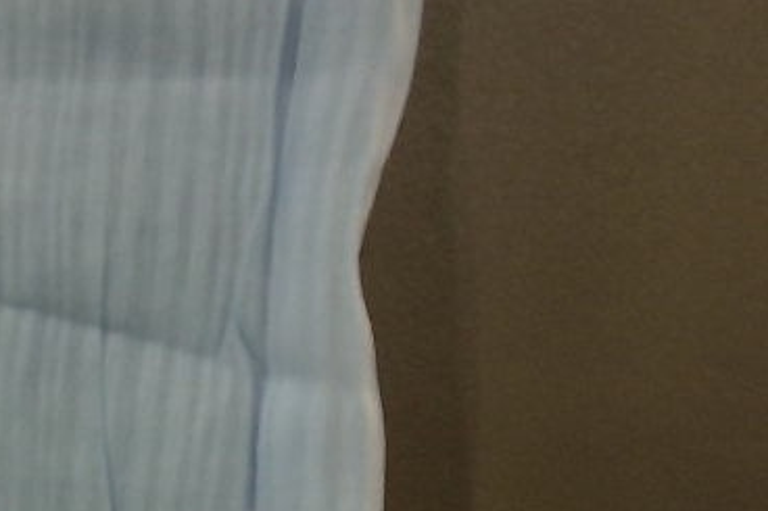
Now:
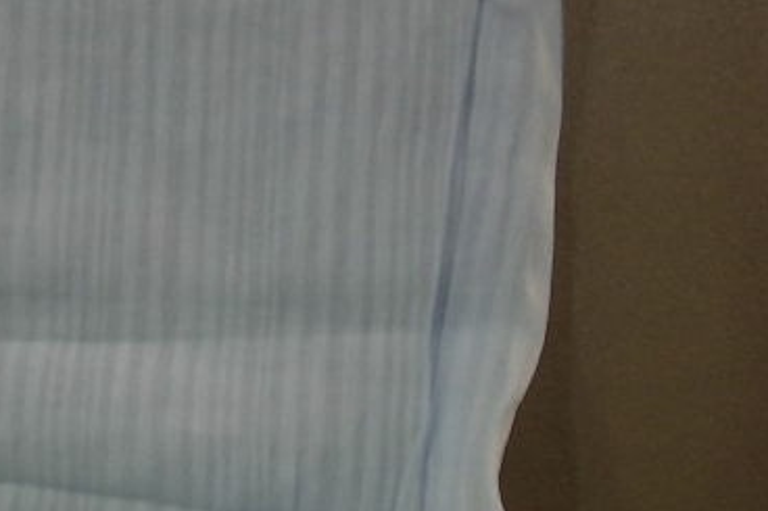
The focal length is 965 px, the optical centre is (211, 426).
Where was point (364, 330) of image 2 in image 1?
[194, 75]
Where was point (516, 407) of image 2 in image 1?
[381, 177]
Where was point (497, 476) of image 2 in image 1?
[357, 262]
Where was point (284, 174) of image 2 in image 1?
out of view
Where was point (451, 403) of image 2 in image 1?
[300, 167]
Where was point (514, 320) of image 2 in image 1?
[381, 59]
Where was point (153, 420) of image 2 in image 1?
out of view
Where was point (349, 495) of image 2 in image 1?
[172, 284]
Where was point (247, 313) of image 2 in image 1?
[47, 47]
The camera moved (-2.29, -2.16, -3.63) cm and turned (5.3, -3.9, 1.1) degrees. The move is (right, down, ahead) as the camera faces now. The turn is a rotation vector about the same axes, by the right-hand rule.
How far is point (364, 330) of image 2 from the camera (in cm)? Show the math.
In image 1: (194, 75)
Lens distortion: small
With the camera's turn undone = (194, 75) rotated by (-5.3, 3.9, -1.1) degrees = (254, 173)
Disparity in y = 173 - 330 = -157 px
Pixels from centre = 173 - 426 = -253 px
Depth = (focal length * move down - pixels from centre * move ahead) / disparity = (965 * (-2.16) - (-253) * (-3.63)) / (-157) = (-2084.4 - 918.39) / (-157) = -3002.79 / (-157) = 19.1 cm
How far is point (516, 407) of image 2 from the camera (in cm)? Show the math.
In image 1: (381, 177)
Lens distortion: small
With the camera's turn undone = (381, 177) rotated by (-5.3, 3.9, -1.1) degrees = (442, 264)
Disparity in y = 264 - 407 = -143 px
Pixels from centre = 264 - 426 = -162 px
Depth = (focal length * move down - pixels from centre * move ahead) / disparity = (965 * (-2.16) - (-162) * (-3.63)) / (-143) = (-2084.4 - 588.06) / (-143) = -2672.46 / (-143) = 18.7 cm
